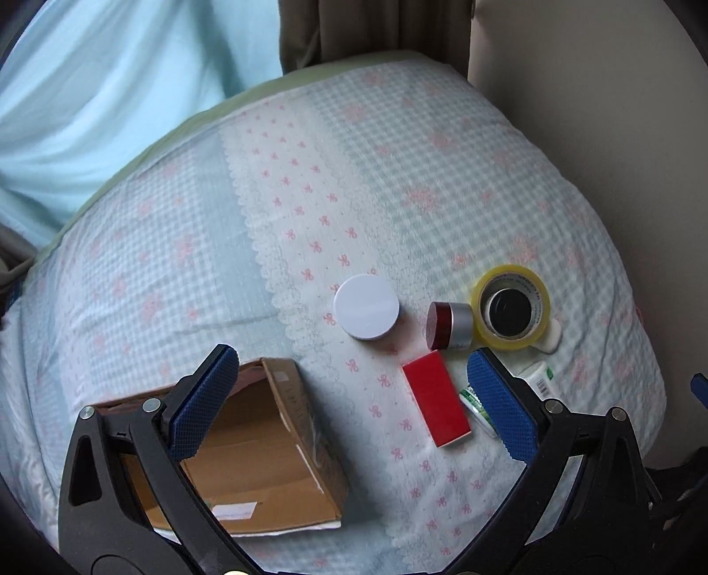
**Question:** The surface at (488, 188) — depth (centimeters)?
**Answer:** 34.7 centimeters

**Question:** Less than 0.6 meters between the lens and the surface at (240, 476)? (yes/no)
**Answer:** Yes

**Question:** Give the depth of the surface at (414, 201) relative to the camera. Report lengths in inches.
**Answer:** 13.8 inches

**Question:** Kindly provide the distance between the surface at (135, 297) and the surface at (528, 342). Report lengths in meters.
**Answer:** 0.547 meters

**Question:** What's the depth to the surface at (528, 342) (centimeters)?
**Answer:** 23.8 centimeters

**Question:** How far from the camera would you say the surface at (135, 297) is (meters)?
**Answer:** 0.335 meters

